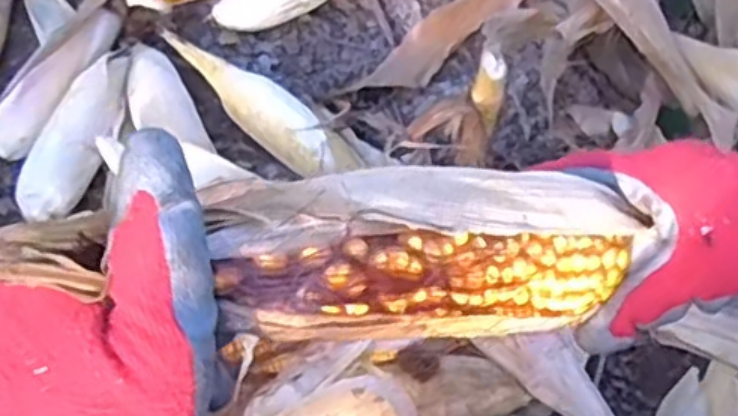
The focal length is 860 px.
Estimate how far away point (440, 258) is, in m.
0.304
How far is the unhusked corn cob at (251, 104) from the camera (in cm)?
91.2
